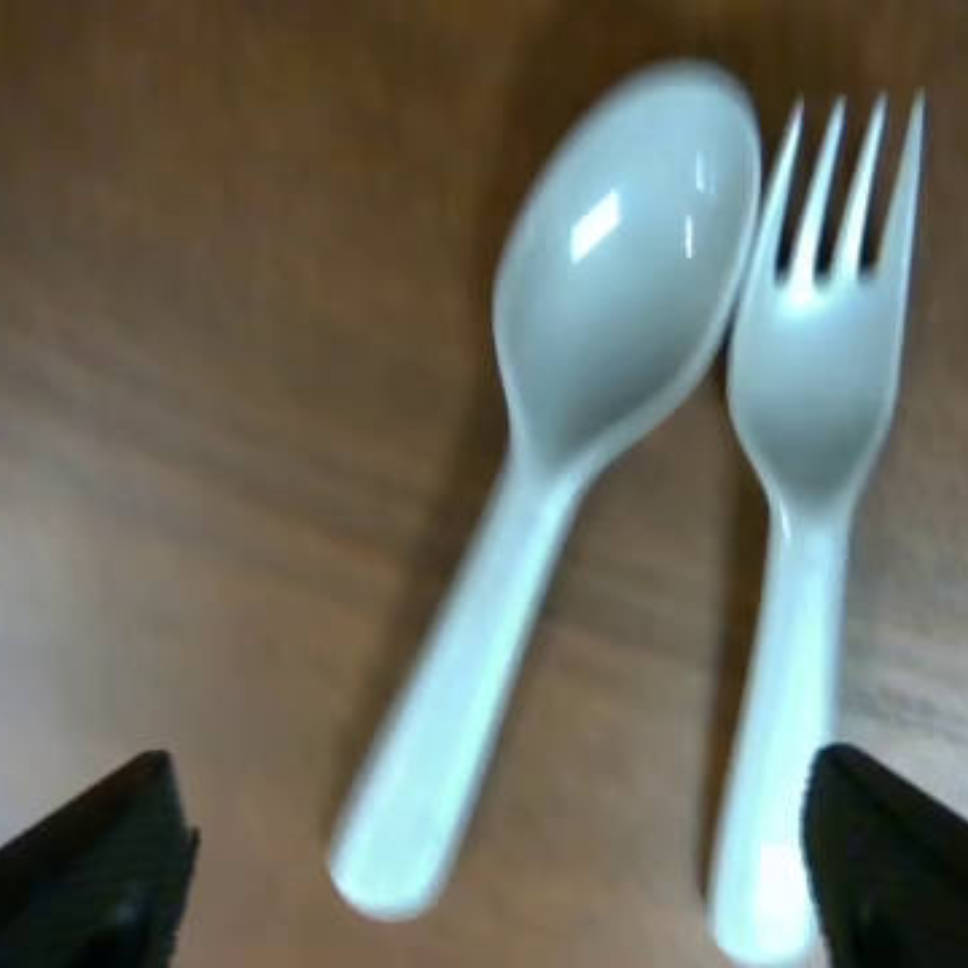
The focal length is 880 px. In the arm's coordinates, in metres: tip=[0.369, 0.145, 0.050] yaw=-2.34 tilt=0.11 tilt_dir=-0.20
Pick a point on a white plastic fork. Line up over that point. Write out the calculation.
White plastic fork: pixel (816, 340)
Spot straight below the gripper: (520, 575)
Offset right in the picture ≈ 0.043 m
Offset up in the picture ≈ 0.040 m
Picture right, in the arm's axes = (cos(yaw), sin(yaw)) = (cos(-2.34), sin(-2.34)) = (-0.696, -0.718)
Picture up, in the arm's axes = (-sin(yaw), cos(yaw)) = (0.718, -0.696)
Move = offset right · picture right + offset up · picture up = 0.043 · (-0.696, -0.718) + 0.040 · (0.718, -0.696) = (-0.001, -0.059) m
Goal = tip + move = (0.369, 0.145) + (-0.001, -0.059) = (0.368, 0.086) m
Length of the move = √((-0.001)² + (-0.059)²) = 0.059 m
Already lined up (within 0.02 m)? 0.059 ≥ 0.02, so no
